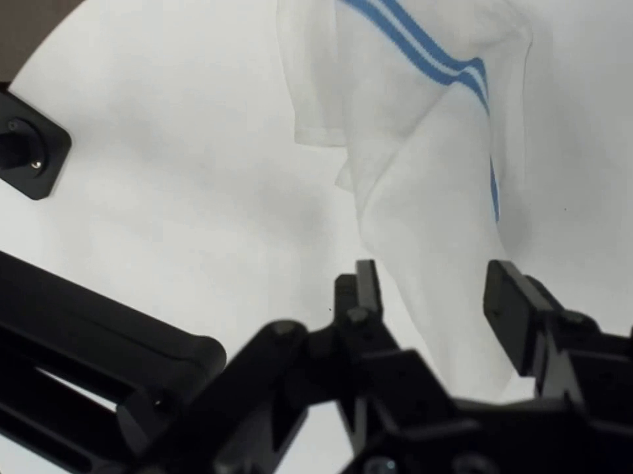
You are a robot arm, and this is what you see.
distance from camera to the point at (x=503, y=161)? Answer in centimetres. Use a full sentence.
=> The z-distance from the camera to the point at (x=503, y=161) is 37.9 centimetres.
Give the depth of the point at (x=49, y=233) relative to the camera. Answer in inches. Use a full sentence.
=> Looking through the camera, the point at (x=49, y=233) is about 19.8 inches away.
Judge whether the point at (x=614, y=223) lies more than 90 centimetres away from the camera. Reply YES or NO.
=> NO
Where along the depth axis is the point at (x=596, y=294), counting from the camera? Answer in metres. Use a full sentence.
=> From the lens, the point at (x=596, y=294) is about 0.399 metres away.
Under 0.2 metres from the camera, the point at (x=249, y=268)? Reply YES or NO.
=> NO
